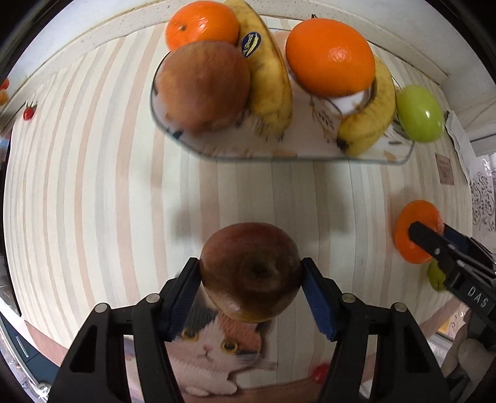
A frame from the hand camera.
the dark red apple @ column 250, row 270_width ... 5.4 cm
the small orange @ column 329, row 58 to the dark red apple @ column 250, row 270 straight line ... 15.2 cm
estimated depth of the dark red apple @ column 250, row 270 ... 8.9 cm
